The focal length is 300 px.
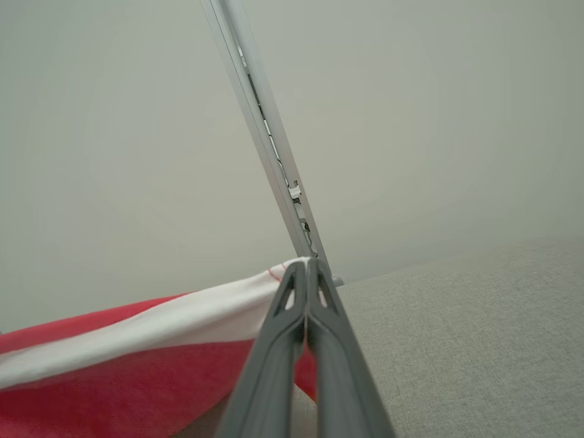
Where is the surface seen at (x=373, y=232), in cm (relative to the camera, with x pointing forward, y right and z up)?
(70.0, 18.9, -3.1)

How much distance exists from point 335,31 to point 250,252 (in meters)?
0.51

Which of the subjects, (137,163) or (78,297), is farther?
(78,297)

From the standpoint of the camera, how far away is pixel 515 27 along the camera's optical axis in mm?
536

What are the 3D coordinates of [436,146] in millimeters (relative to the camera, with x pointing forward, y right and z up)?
(623, 301, 150)

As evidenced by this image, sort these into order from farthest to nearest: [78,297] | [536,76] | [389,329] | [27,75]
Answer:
[78,297]
[27,75]
[536,76]
[389,329]

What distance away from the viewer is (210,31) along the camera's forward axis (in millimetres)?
593

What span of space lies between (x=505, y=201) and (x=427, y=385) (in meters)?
0.56

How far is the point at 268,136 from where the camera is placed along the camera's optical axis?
0.66 metres

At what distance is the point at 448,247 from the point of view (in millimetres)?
689

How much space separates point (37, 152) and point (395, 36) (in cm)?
81.8

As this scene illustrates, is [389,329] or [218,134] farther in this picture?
[218,134]

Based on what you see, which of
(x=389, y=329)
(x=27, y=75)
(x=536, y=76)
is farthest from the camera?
(x=27, y=75)

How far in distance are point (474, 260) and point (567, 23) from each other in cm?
50.9

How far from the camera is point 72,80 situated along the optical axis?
2.100 ft

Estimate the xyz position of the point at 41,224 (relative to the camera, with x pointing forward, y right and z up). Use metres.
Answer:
(0.754, -0.622, -0.014)

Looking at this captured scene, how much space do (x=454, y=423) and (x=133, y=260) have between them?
2.492ft

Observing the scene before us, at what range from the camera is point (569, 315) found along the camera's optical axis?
10.11 inches

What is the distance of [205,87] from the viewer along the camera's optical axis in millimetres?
632

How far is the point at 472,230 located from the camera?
0.67m

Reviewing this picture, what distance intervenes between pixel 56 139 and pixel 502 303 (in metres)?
0.88

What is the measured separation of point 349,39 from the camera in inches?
22.82

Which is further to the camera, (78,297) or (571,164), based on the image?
(78,297)
